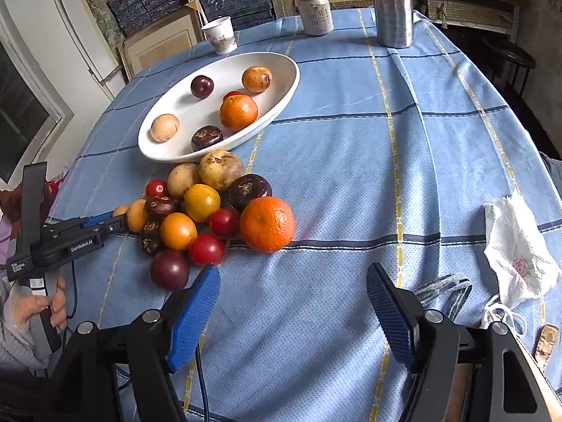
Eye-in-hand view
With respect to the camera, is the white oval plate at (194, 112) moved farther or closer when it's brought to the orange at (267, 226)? Closer.
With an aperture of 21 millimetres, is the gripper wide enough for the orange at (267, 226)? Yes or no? No.
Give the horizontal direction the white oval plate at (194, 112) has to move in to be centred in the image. Right.
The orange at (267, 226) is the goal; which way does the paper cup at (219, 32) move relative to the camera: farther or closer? Closer.
